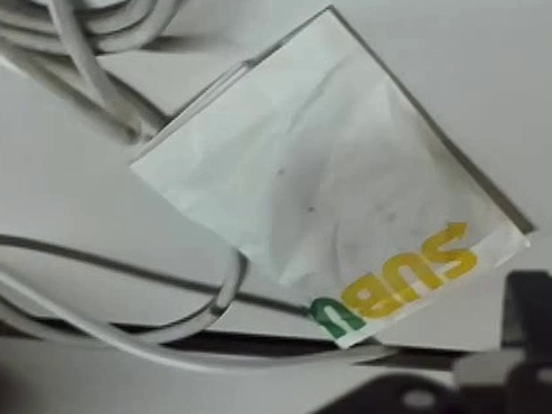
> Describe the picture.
A folded white paper item with yellow and green lettering lies on a pale surface among several cables, with dark gripper parts at the lower right.
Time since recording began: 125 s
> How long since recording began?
125 s
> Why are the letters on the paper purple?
The letters aren't purple; they are yellow and green.
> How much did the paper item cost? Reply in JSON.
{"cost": null, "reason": "The photo doesn't show what it cost."}
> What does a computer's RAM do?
It temporarily holds the data and programs the computer is currently using.
> Estimate how far the paper packet seen at (x=337, y=176) lies from the surface at (x=290, y=22) in the physical scene.
7.6 cm.
> Could you check if the surface at (x=526, y=367) is closer to the camera than 6 cm?
No.
> Compute the depth of the paper packet seen at (x=337, y=176) in camera coordinates.
43.8 cm.
